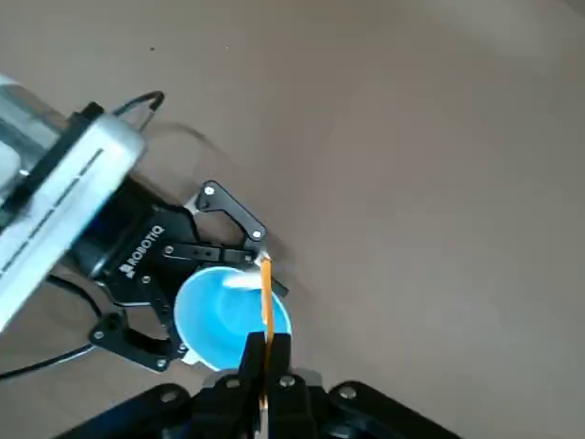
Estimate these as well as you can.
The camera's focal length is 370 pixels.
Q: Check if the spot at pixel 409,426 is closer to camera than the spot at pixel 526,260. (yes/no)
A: Yes.
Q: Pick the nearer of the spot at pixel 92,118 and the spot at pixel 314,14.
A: The spot at pixel 92,118.
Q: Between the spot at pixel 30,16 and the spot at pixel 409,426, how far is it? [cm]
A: 45.0 cm.
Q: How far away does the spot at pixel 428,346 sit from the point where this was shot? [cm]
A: 33.6 cm.
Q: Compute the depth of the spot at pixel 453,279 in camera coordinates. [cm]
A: 34.1 cm.
